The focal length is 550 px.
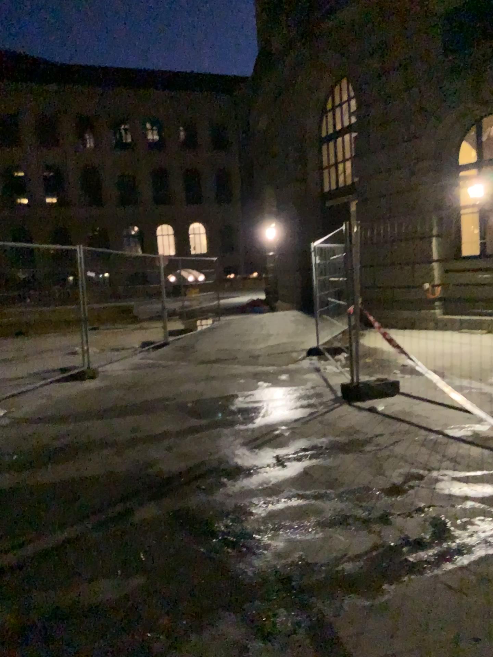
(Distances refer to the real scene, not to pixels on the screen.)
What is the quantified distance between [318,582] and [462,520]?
40.0 inches

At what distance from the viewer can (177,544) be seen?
291 cm

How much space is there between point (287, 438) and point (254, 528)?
1.59 meters

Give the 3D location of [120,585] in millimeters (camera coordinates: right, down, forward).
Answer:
(-577, 1222, 2533)

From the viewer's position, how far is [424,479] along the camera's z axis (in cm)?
361

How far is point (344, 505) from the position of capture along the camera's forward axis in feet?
10.8

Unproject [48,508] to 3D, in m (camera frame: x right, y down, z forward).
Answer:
(-1.23, 1.17, 3.43)

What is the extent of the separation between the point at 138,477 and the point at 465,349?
116 inches

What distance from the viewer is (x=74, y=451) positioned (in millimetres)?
4469

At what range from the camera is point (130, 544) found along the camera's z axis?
293 centimetres

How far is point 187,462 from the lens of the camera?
13.7 ft

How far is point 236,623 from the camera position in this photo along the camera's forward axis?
2242 millimetres

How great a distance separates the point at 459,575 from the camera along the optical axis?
2508 mm

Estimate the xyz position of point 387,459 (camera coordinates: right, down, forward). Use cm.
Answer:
(104, 101, 400)

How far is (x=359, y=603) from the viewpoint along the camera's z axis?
7.66 ft
